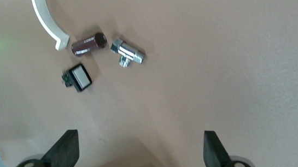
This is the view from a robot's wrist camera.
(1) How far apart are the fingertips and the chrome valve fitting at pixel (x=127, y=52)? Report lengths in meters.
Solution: Roughly 0.208 meters
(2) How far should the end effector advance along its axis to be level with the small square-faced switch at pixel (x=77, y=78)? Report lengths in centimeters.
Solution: Roughly 25.0 centimeters
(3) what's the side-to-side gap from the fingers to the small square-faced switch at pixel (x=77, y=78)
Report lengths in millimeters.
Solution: Left by 139 millimeters
